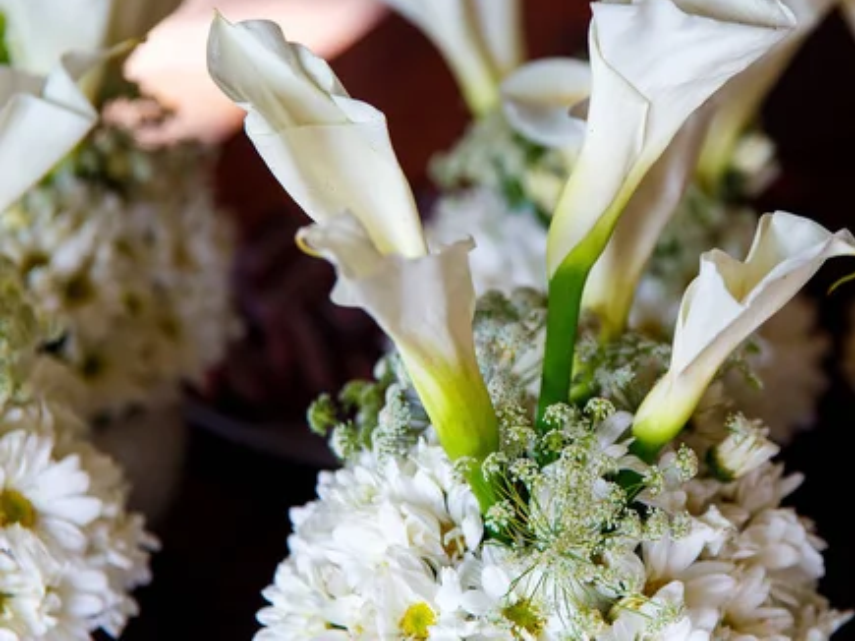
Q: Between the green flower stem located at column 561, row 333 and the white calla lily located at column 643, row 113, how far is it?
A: 83 mm.
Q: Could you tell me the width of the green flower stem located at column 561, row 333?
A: 11 mm.
